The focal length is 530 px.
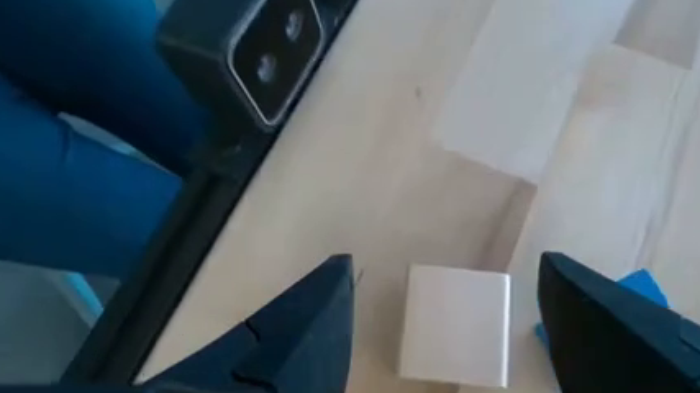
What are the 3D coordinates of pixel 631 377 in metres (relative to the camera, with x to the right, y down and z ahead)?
(0.038, 0.024, 0.068)

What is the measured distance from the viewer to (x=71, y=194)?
20.15 inches

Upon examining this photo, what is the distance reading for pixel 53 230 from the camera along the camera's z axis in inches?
20.29

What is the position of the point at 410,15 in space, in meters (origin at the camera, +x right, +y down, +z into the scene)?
(0.025, -0.074, 0.214)

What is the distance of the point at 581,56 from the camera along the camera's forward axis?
0.655 ft

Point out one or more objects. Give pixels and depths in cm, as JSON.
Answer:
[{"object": "tan cube", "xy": [459, 326], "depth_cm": 14.3}]

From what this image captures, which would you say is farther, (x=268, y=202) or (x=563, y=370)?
(x=268, y=202)

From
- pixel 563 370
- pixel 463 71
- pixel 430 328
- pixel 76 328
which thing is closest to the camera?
pixel 563 370

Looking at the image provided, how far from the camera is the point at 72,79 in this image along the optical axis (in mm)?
513

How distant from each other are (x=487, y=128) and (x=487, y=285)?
0.07 meters

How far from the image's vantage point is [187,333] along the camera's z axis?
0.18 metres

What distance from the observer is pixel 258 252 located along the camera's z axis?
18.8 centimetres

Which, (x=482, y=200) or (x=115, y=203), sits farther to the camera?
(x=115, y=203)

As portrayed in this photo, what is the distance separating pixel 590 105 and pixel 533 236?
0.188 feet

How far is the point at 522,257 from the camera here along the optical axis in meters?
0.18

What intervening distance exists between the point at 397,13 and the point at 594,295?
0.16 m

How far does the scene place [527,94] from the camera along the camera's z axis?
0.20 metres

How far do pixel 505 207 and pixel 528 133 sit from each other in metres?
0.03
